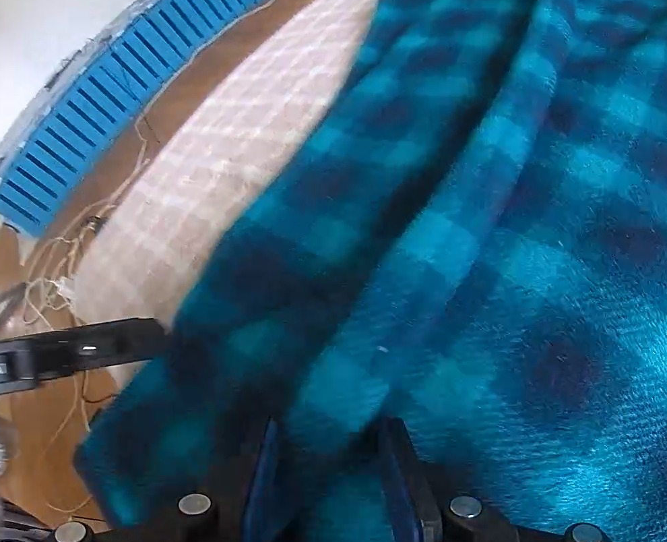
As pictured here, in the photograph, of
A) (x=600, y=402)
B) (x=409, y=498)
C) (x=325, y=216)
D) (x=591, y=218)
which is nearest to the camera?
(x=409, y=498)

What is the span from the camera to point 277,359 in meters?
0.156

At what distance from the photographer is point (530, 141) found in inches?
6.15

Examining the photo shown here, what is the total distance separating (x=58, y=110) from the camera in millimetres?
1175

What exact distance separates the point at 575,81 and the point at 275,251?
0.174m

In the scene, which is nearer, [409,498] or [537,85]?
[409,498]

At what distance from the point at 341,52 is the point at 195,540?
0.364 m

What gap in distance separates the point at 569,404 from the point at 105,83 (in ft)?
5.424

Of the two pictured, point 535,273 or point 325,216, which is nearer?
point 535,273

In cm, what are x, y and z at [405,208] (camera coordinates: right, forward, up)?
(3.0, 17.1, 2.6)

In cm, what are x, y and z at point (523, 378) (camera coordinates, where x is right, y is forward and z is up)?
(6.0, 11.8, -3.3)

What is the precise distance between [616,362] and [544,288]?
0.118ft

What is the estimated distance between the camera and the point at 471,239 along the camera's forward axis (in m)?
0.140

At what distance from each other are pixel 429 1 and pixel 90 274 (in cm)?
39.0

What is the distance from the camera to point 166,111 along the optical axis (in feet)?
4.099

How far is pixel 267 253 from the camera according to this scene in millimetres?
188

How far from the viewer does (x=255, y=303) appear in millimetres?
177

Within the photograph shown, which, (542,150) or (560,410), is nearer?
(560,410)

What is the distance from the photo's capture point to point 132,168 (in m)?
1.146

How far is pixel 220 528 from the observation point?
0.068m

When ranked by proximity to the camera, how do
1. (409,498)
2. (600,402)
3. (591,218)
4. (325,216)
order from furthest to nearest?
(325,216) > (591,218) > (600,402) > (409,498)

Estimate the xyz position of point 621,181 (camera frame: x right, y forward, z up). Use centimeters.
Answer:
(11.4, 13.3, 3.8)
